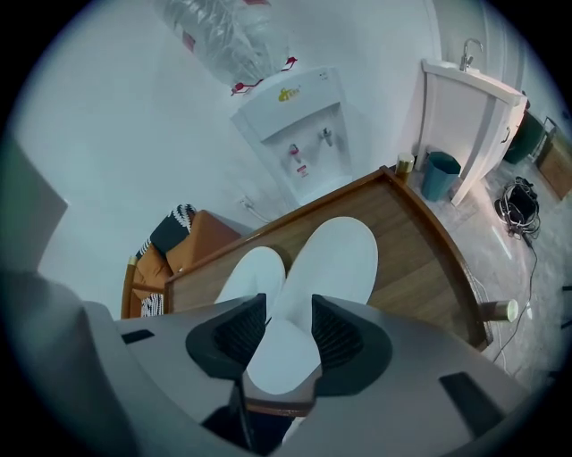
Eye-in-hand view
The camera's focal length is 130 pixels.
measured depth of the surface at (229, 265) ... 25 centimeters
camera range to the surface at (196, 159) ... 54 centimeters
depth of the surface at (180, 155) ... 50 centimeters
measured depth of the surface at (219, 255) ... 27 centimeters
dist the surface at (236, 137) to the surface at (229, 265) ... 56 centimeters
